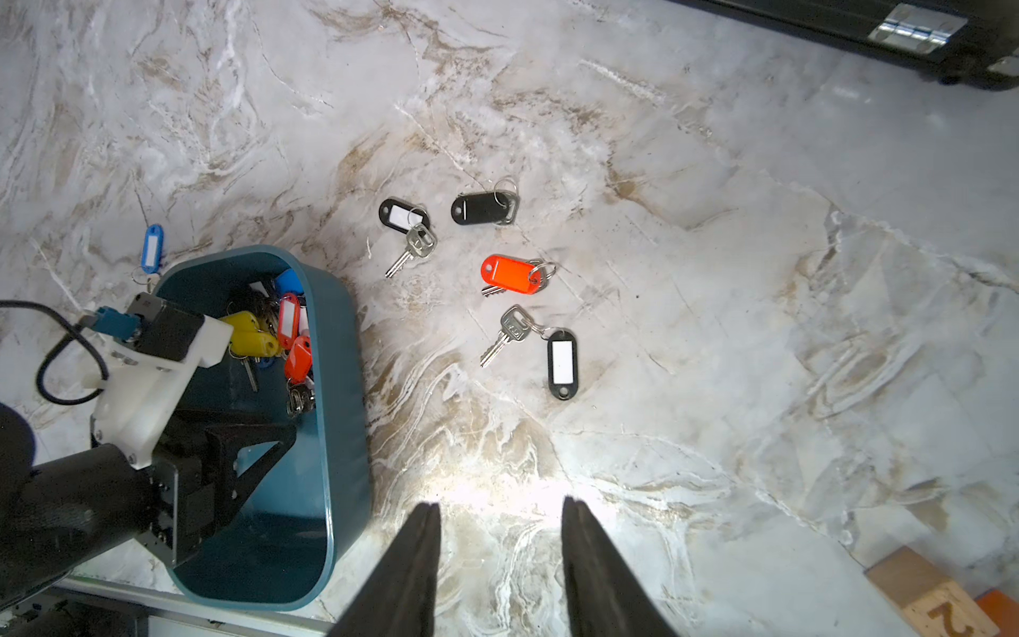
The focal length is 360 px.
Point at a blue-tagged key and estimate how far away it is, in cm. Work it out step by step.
Location: (152, 248)
Edge pixels: (148, 274), (156, 225)
Span in pixels = √((156 − 148)² + (274 − 225)²) = 50 px
Real span ≈ 4.9 cm
Distance from the camera = focal length × real span / span in pixels = 360 × 4.9 / 50 = 35.3 cm
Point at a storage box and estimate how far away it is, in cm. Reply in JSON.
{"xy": [337, 386], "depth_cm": 26.7}
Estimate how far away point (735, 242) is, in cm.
24.3
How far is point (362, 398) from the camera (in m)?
0.30
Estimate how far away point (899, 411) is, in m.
0.22
